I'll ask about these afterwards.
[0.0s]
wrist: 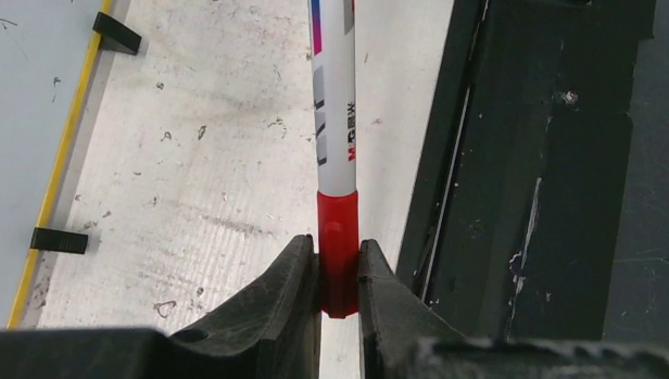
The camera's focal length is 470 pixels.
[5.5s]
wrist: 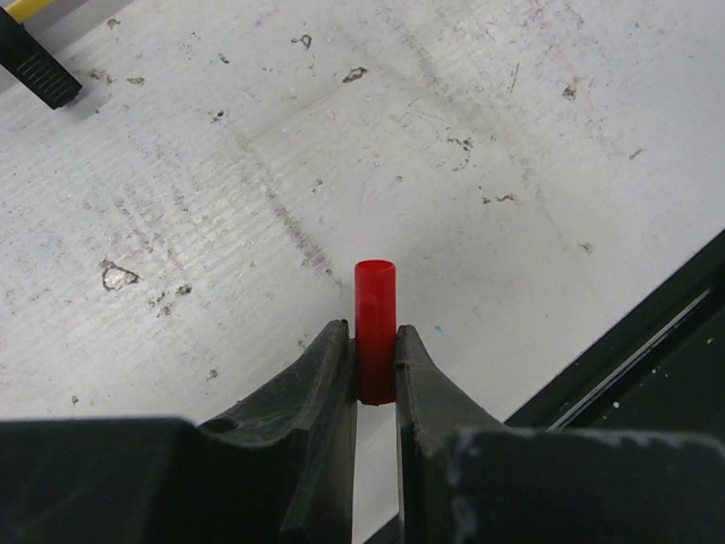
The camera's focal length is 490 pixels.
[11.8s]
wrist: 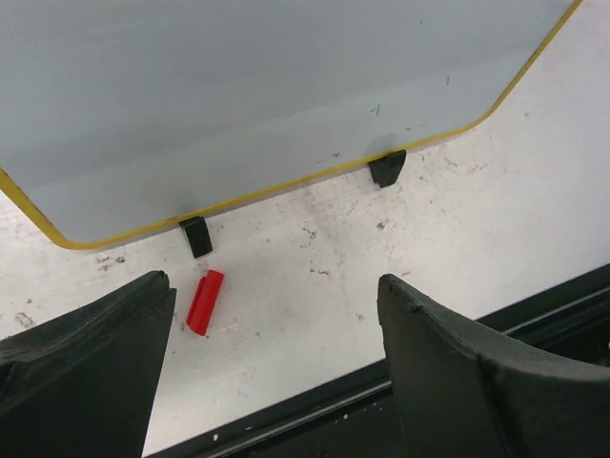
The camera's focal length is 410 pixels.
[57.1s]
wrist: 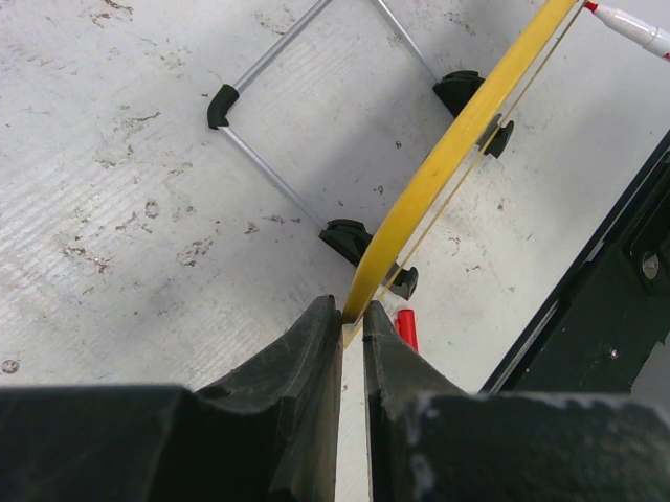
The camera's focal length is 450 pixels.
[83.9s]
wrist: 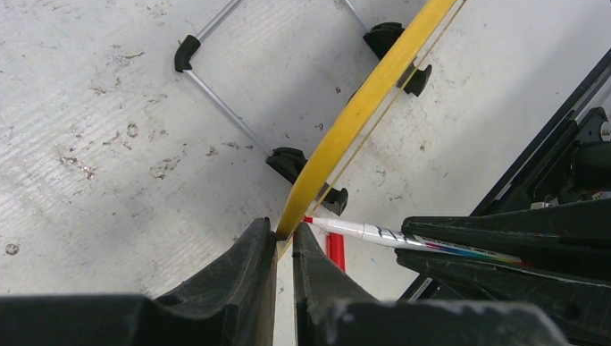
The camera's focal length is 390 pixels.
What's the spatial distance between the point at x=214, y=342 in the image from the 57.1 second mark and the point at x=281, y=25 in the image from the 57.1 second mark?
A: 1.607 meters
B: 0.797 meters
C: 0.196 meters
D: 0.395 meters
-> C: 0.196 meters
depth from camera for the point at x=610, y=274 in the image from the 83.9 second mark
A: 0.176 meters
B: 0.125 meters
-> A: 0.176 meters
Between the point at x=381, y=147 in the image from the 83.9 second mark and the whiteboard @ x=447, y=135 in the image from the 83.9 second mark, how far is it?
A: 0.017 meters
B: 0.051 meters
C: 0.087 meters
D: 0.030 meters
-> C: 0.087 meters
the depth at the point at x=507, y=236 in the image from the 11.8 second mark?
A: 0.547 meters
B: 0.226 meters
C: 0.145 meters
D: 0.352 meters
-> D: 0.352 meters
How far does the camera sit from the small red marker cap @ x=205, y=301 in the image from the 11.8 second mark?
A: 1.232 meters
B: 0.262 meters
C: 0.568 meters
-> B: 0.262 meters
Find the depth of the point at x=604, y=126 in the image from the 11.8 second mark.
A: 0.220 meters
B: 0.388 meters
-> B: 0.388 meters
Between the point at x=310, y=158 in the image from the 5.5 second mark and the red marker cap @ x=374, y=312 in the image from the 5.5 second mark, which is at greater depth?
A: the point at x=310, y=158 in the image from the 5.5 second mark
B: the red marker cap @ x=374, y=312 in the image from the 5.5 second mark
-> A: the point at x=310, y=158 in the image from the 5.5 second mark
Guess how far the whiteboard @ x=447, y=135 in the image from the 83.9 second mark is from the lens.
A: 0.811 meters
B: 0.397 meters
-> B: 0.397 meters
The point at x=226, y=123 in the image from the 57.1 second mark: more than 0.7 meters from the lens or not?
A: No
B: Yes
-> A: No
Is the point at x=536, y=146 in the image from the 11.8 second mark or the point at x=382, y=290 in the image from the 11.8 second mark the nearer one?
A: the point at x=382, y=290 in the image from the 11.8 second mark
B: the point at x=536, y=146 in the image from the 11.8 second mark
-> A: the point at x=382, y=290 in the image from the 11.8 second mark
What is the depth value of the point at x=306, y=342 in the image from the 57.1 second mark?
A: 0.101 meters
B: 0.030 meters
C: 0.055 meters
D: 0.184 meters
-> A: 0.101 meters
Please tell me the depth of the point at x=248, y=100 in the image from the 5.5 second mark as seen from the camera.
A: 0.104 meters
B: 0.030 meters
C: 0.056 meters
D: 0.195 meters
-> D: 0.195 meters
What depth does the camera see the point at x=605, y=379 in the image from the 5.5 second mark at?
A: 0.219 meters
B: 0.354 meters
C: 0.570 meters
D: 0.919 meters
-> A: 0.219 meters
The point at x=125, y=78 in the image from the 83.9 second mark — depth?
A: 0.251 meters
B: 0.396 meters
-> A: 0.251 meters
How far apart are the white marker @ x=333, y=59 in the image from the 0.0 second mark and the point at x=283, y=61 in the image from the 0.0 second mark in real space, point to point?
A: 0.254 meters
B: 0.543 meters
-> A: 0.254 meters
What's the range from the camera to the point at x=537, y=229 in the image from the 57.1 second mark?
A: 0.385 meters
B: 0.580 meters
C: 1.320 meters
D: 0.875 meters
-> A: 0.385 meters
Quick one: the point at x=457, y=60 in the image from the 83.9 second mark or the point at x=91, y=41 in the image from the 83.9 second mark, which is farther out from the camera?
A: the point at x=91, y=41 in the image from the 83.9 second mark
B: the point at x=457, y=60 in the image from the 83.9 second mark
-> B: the point at x=457, y=60 in the image from the 83.9 second mark
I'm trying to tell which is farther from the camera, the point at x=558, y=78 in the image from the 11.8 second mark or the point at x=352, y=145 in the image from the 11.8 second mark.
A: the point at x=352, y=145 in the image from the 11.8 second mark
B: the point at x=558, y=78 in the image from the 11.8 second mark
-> B: the point at x=558, y=78 in the image from the 11.8 second mark
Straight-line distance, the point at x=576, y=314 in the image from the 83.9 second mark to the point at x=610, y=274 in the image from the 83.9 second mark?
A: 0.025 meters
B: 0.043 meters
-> A: 0.025 meters
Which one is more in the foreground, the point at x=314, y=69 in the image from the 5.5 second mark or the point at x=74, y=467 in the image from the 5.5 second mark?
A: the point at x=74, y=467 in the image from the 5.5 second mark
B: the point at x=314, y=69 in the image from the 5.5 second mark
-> A: the point at x=74, y=467 in the image from the 5.5 second mark
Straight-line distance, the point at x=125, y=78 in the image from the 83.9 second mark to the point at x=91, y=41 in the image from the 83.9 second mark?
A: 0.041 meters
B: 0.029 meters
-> B: 0.029 meters
